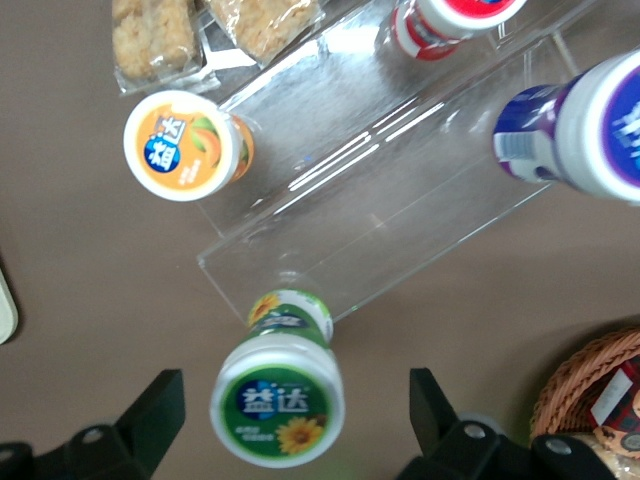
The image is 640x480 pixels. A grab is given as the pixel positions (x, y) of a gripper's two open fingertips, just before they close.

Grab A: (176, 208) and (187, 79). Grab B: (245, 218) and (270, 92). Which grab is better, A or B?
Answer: A

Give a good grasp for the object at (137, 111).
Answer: [[197, 212], [199, 79]]

